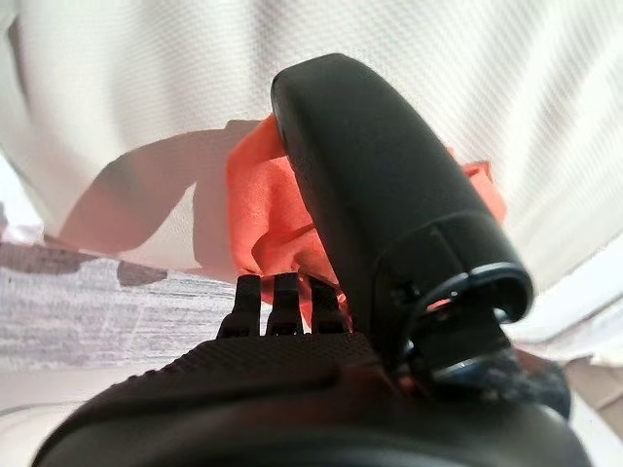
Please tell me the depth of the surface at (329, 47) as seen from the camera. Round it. Approximately 14 centimetres
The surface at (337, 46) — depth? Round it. Approximately 14 centimetres
